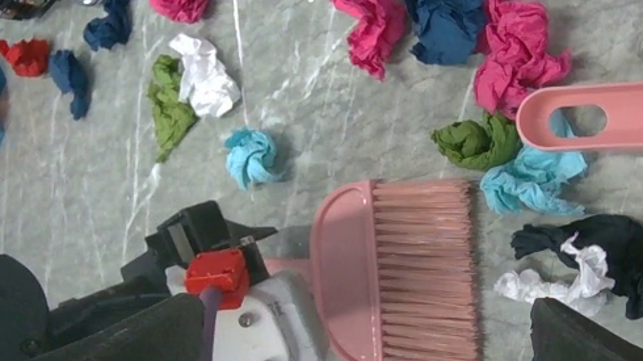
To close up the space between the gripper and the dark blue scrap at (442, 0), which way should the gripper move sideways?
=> right
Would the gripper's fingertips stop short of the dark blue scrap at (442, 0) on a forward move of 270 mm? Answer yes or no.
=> no
